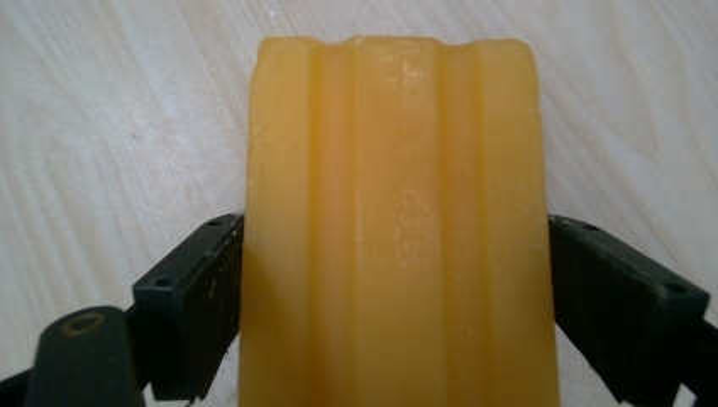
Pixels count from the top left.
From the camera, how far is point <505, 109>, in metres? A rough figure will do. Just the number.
0.08

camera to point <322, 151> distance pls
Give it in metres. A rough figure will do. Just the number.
0.08

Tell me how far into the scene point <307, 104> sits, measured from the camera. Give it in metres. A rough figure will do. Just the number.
0.08

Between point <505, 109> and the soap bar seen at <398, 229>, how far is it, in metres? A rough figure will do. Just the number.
0.03

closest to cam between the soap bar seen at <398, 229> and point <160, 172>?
soap bar seen at <398, 229>

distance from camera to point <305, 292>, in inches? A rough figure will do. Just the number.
3

